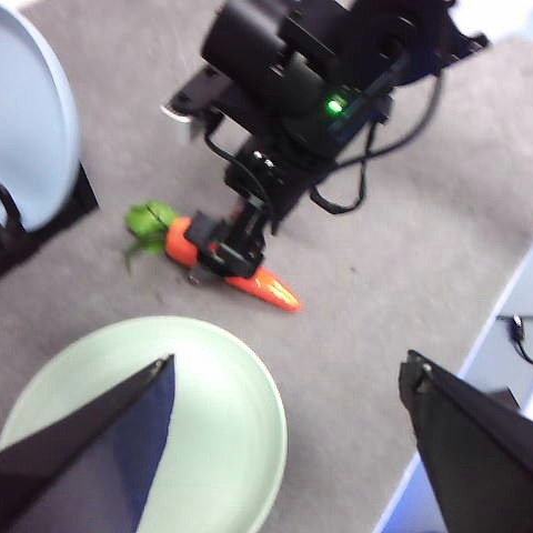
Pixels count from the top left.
Relative to where the hand is now, is the plate near (183, 422) left or right?
left

How far does the hand need to go straight ahead to be even with the plate near (183, 422), in cm? Roughly is fine. Number only.
20

